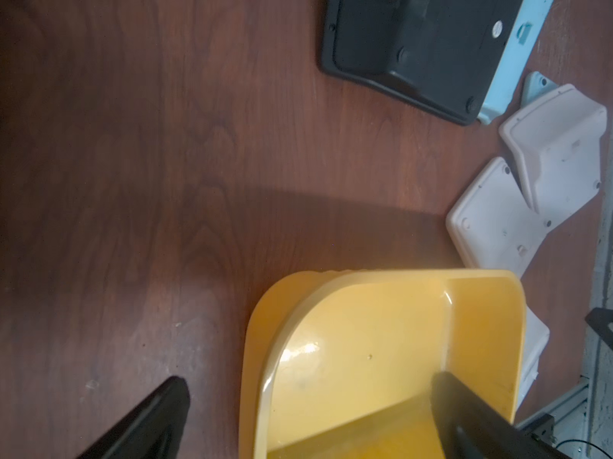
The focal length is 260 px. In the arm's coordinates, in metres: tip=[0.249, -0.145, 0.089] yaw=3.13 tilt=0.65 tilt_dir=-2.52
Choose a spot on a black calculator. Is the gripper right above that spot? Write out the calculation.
Black calculator: at (419, 51)
Spot straight below the gripper: (249, 313)
Offset right in the image ≈ 0.110 m
Offset up in the image ≈ 0.158 m
Image right, in the arm's axes = (cos(yaw), sin(yaw)) = (cos(3.13), sin(3.13)) = (-1.000, 0.012)
Image up, in the arm's axes = (-sin(yaw), cos(yaw)) = (-0.012, -1.000)
Move = offset right · image right + offset up · image up = 0.110 · (-1.000, 0.012) + 0.158 · (-0.012, -1.000) = (-0.112, -0.157) m
Target = tip + move = (0.249, -0.145) + (-0.112, -0.157) = (0.137, -0.302) m
Length of the move = √((-0.112)² + (-0.157)²) = 0.193 m
Lined up (within 0.02 m)? 0.193 ≥ 0.02, so no
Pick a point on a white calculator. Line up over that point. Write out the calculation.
White calculator: at (495, 222)
Spot straight below the gripper: (249, 313)
Offset right in the image ≈ 0.266 m
Offset up in the image ≈ 0.045 m
Image right, in the arm's axes = (cos(yaw), sin(yaw)) = (cos(3.13), sin(3.13)) = (-1.000, 0.012)
Image up, in the arm's axes = (-sin(yaw), cos(yaw)) = (-0.012, -1.000)
Move = offset right · image right + offset up · image up = 0.266 · (-1.000, 0.012) + 0.045 · (-0.012, -1.000) = (-0.267, -0.042) m
Target = tip + move = (0.249, -0.145) + (-0.267, -0.042) = (-0.018, -0.187) m
Length of the move = √((-0.267)² + (-0.042)²) = 0.270 m
Already lined up (within 0.02 m)? 0.270 ≥ 0.02, so no
